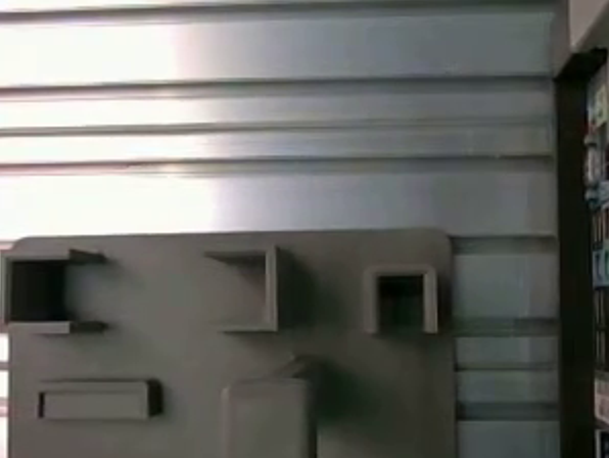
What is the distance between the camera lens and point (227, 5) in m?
0.414

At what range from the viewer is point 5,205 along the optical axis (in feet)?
1.367

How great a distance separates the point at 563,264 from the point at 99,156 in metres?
0.233

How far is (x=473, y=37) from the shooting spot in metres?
0.398

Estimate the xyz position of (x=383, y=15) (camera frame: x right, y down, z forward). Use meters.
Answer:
(0.039, -0.106, 0.404)

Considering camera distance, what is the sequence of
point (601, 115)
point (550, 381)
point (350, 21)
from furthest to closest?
point (350, 21) → point (550, 381) → point (601, 115)

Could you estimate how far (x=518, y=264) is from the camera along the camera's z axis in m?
0.386

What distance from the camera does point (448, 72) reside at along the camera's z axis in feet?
1.303

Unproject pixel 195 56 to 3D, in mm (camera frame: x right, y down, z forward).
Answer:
(-55, -87, 413)

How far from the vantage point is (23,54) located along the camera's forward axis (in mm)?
424

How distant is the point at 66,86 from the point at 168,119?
5.7 cm

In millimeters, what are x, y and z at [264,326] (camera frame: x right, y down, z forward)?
(-17, 42, 350)

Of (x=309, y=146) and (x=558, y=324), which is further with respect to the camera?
(x=309, y=146)

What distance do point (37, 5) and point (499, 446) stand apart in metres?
0.322

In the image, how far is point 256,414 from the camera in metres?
0.248

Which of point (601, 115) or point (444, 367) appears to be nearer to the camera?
point (601, 115)

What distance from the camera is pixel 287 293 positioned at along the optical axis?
37.4 cm

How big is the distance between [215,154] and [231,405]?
18.4 cm

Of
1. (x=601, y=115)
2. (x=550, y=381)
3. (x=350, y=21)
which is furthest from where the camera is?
(x=350, y=21)

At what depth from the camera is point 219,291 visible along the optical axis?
15.48 inches

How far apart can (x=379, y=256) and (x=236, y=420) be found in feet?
0.515

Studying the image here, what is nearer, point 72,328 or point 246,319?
point 72,328

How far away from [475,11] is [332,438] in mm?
219
